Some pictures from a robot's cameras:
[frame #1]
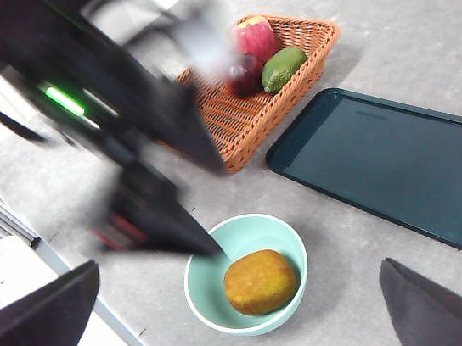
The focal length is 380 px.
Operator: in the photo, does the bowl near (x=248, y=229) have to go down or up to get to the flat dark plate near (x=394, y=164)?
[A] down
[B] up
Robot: B
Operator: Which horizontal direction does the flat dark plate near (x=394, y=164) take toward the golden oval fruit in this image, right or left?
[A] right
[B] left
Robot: B
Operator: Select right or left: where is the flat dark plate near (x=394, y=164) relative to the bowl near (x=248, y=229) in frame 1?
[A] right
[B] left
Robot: A
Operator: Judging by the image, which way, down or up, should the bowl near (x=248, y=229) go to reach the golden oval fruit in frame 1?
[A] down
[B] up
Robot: A
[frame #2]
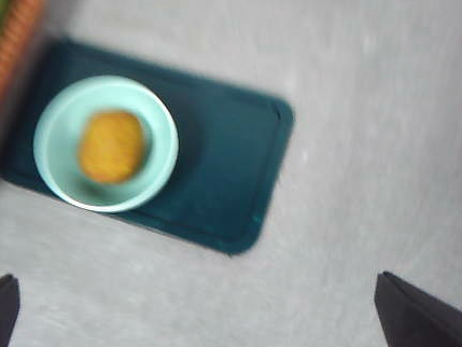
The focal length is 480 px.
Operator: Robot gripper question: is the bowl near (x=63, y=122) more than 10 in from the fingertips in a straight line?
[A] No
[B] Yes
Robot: B
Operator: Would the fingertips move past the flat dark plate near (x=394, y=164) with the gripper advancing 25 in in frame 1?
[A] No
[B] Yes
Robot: B
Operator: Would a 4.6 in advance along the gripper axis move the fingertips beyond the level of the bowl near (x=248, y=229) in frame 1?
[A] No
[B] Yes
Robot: A
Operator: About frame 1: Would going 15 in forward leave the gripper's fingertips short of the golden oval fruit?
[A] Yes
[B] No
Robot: B
